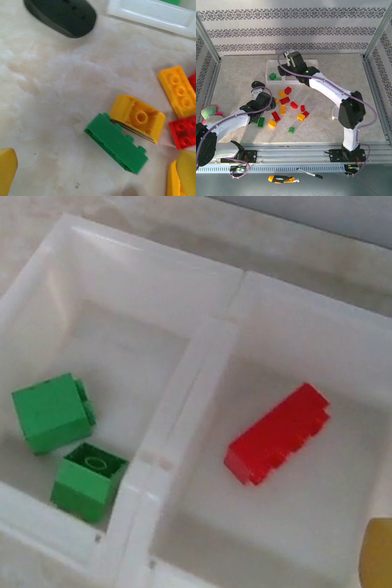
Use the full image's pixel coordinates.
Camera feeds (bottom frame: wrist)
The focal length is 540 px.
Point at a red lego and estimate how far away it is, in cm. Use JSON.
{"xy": [279, 432], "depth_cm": 30.3}
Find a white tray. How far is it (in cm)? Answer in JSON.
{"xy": [153, 250], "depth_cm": 32.1}
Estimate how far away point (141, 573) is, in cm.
25.8
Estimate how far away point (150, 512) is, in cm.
24.7
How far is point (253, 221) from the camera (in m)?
0.43
